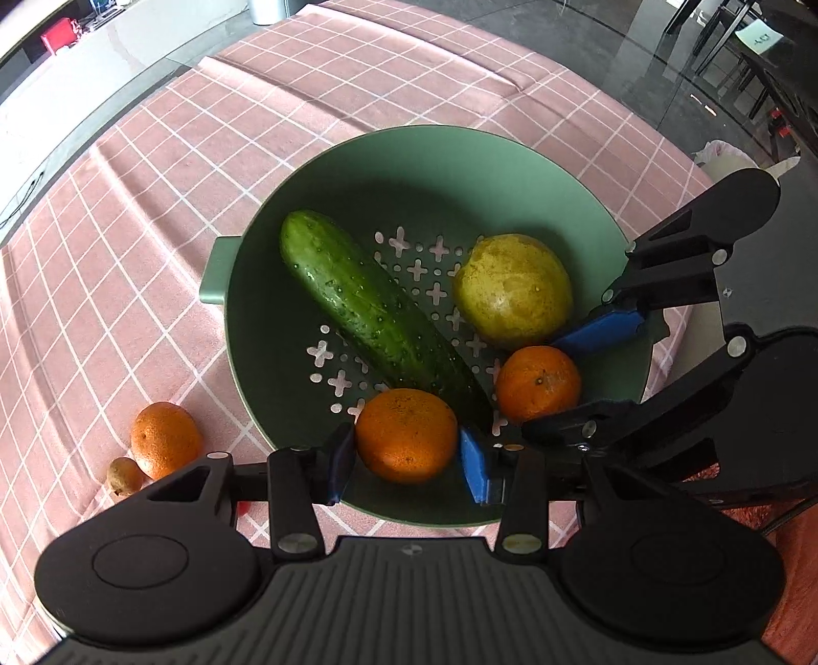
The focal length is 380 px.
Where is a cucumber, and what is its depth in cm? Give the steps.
Location: (373, 312)
Edges: (359, 350), (414, 301)
Apparent size = √((414 - 359)² + (350 - 301)²) = 74 px
Actual size ≈ 3.5 cm
Depth = focal length × actual size / apparent size = 380 × 3.5 / 74 = 18.0 cm
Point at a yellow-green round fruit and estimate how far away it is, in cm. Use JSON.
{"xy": [512, 289], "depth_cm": 18.3}
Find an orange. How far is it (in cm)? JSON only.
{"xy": [407, 435], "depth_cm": 13.9}
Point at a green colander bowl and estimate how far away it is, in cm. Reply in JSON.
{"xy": [358, 169], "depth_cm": 19.3}
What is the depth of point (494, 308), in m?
0.189
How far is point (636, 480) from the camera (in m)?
0.077
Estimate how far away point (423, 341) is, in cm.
17.8
